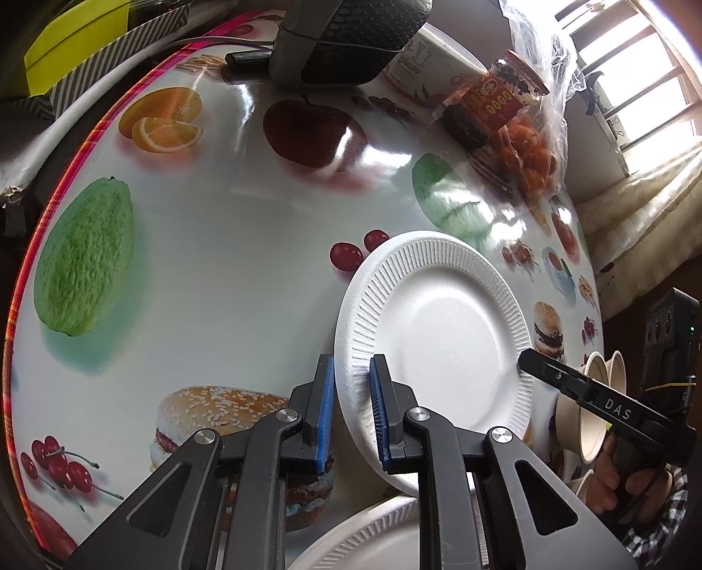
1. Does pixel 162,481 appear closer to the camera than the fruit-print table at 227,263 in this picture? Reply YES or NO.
YES
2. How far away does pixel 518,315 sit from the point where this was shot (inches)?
7.1 in
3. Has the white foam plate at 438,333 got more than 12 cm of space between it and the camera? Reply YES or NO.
YES
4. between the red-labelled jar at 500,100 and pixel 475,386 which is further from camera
The red-labelled jar at 500,100
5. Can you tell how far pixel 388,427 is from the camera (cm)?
7.3 cm
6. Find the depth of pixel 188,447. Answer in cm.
5.8 cm
